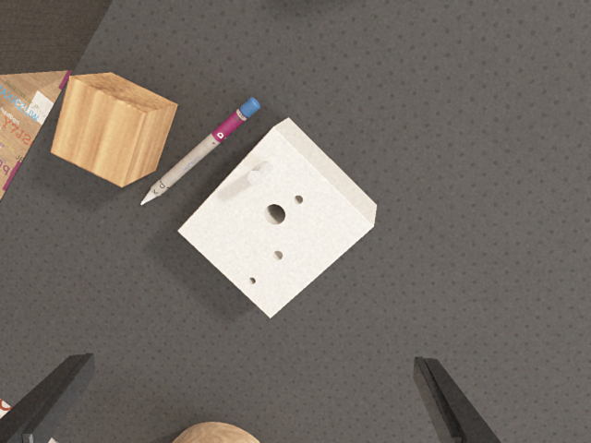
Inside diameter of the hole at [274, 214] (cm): 1.3 centimeters
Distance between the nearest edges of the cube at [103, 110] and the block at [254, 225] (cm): 4.2 centimeters
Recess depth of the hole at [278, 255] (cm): 0.5 centimeters
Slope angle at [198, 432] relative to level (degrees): 78 degrees
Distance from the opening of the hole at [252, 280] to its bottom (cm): 0.6 centimeters
